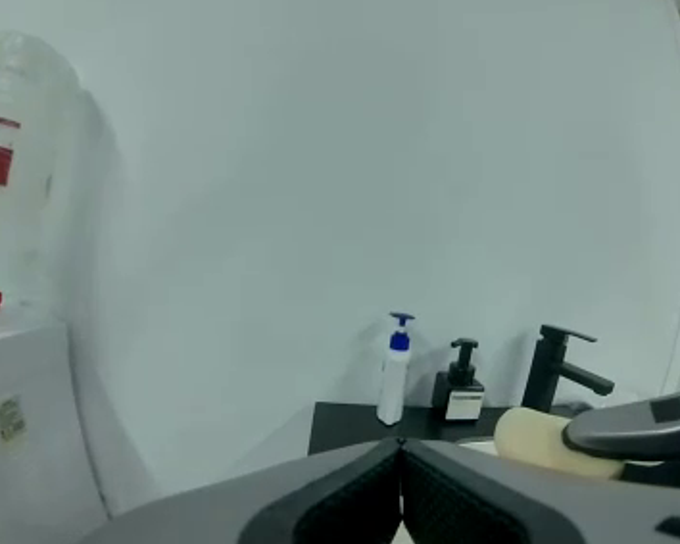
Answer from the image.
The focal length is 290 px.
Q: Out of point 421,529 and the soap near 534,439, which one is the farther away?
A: soap near 534,439
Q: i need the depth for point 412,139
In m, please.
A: 0.465
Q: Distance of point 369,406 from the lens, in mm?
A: 461
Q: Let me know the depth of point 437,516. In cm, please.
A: 6.6
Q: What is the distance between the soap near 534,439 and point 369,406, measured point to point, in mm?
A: 349
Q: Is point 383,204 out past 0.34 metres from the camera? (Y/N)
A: Y
